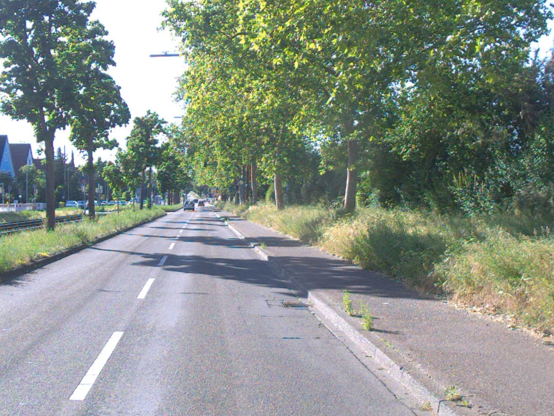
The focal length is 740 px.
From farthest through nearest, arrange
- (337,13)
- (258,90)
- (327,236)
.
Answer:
(258,90) > (327,236) > (337,13)

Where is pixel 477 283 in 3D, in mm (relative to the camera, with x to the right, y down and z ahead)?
(2759, 996, 10391)

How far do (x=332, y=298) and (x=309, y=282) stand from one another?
7.08 feet

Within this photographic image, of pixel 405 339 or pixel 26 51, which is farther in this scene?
pixel 26 51

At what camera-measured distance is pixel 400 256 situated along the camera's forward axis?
13.3 m

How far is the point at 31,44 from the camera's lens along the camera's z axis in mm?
24414

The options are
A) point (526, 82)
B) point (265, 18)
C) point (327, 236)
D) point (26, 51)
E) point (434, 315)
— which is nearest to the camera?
point (434, 315)

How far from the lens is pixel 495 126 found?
26019 millimetres

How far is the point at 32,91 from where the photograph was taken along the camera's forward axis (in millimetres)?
22737

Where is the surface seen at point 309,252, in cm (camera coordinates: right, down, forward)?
(88, 114, 2026)

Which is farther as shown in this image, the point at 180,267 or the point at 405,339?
the point at 180,267

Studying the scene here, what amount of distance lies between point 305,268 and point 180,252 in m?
6.64

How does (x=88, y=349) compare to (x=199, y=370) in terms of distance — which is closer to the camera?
(x=199, y=370)

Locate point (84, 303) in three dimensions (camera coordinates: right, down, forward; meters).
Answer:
(-2.86, 1.35, 10.76)

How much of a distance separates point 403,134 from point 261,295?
17.8 meters

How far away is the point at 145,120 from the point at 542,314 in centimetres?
5856

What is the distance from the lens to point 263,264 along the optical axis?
58.3ft

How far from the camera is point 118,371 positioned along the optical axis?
6.54m

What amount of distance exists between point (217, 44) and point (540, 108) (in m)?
10.5

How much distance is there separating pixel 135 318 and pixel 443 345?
414cm

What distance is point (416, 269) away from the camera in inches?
489

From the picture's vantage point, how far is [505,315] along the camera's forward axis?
9071 mm

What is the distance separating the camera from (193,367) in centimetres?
681
